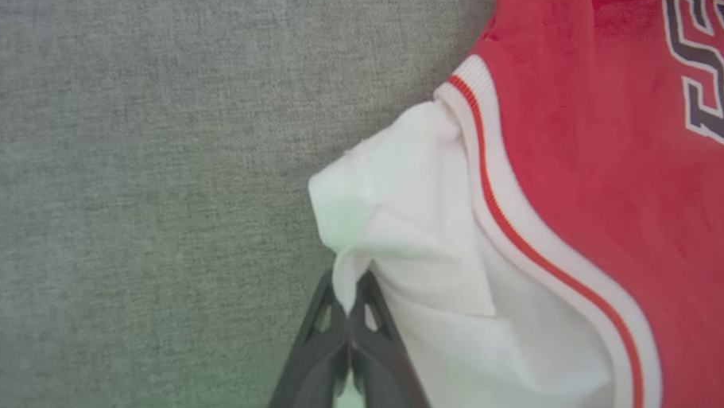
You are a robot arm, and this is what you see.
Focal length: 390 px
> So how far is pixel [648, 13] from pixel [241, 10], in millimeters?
145 mm
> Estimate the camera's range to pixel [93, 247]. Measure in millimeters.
Roughly 108 mm.
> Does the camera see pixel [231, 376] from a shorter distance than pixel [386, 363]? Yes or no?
no
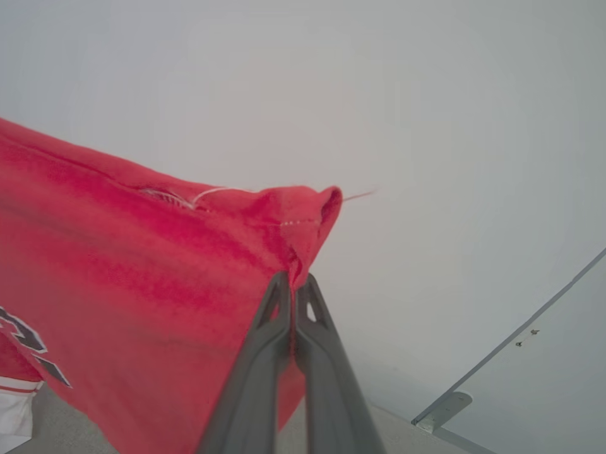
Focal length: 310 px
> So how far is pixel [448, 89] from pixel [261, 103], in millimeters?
219 mm
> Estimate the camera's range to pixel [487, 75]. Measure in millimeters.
Roughly 328 mm.
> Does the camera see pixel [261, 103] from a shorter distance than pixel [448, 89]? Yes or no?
no
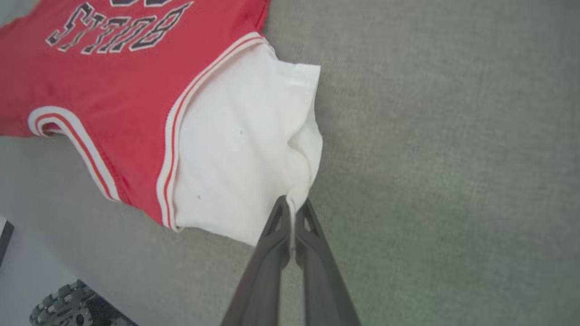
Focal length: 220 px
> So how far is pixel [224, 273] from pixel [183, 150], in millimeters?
101 mm
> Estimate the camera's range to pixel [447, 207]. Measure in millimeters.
Roughly 147 mm.
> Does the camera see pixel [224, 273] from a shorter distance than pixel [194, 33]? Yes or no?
yes
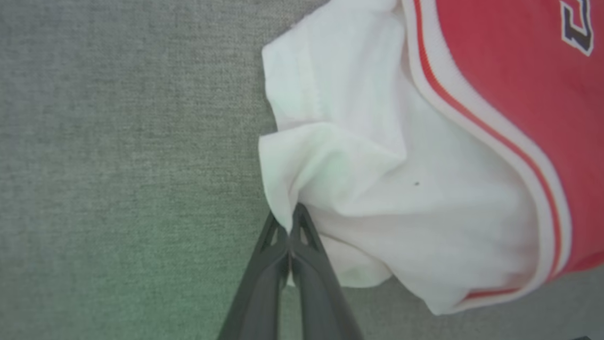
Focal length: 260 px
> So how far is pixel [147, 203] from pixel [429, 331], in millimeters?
136 mm
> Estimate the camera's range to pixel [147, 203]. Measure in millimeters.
Roughly 91 mm.
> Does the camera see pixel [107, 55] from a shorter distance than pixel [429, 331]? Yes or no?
yes
